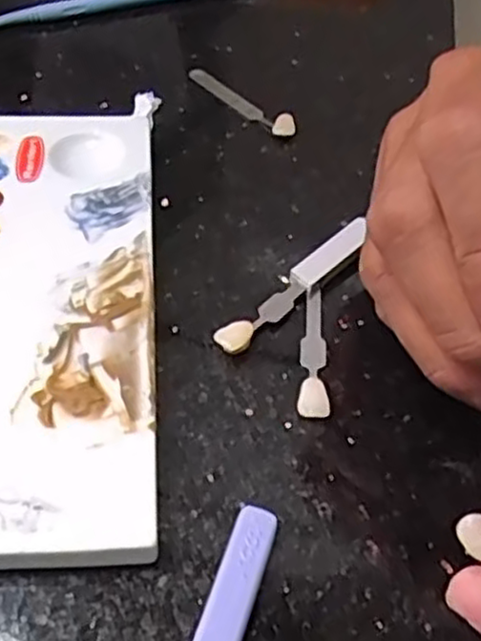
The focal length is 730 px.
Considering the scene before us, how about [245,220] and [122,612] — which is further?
[245,220]

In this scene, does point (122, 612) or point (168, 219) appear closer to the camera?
point (122, 612)

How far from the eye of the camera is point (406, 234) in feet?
0.498

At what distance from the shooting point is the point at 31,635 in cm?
15.5

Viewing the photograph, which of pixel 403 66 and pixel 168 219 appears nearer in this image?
pixel 168 219

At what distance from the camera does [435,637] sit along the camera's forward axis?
0.163 metres

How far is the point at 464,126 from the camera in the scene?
0.445 feet

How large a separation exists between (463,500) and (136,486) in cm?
8.0

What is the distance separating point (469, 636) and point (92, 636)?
81 mm

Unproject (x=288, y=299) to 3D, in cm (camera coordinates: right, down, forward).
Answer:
(1.4, -0.6, 21.7)

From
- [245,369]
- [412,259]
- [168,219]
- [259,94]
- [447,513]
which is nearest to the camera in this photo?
[412,259]

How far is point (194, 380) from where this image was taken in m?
0.199

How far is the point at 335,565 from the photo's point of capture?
17.1 centimetres

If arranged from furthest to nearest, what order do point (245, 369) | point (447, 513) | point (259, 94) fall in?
point (259, 94), point (245, 369), point (447, 513)

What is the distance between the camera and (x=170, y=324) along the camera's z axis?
0.211m

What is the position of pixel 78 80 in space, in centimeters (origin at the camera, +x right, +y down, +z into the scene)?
(-6.5, -9.6, 28.9)

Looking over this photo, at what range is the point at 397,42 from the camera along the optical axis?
0.317 metres

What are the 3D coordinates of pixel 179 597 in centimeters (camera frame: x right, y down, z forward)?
(-1.4, 6.1, 16.3)

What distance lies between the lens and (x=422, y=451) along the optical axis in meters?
0.192

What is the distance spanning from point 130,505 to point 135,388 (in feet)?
0.101

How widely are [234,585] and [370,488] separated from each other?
0.043m

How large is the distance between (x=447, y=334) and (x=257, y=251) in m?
0.088

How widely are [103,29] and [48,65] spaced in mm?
35
